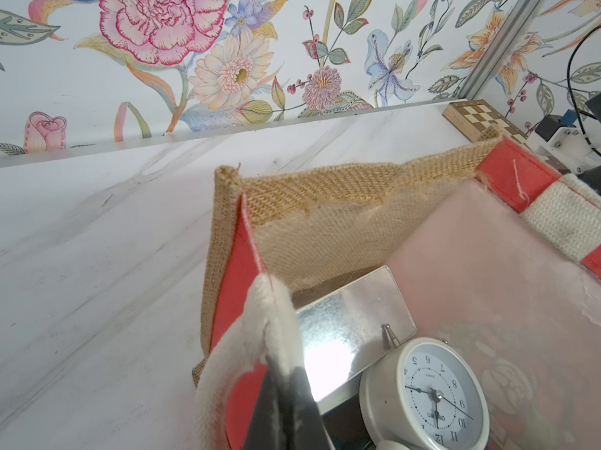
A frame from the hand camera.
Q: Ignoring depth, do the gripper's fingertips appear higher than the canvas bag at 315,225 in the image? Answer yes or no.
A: no
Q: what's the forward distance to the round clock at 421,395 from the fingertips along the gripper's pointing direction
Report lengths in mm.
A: ~75 millimetres
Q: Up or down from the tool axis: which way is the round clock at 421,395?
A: down
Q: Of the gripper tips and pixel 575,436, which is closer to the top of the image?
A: the gripper tips
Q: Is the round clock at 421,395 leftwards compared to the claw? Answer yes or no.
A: no
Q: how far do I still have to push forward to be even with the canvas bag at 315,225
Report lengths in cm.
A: ~9.4 centimetres
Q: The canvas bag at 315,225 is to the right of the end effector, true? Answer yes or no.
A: yes
